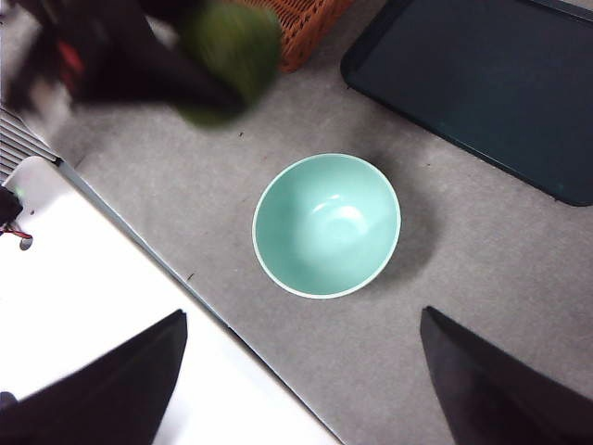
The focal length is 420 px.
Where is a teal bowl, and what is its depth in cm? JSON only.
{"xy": [328, 218], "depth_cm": 38.0}
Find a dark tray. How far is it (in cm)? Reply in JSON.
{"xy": [493, 74], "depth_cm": 38.0}
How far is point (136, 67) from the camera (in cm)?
17.1
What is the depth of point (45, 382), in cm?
42.5
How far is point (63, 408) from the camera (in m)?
0.07
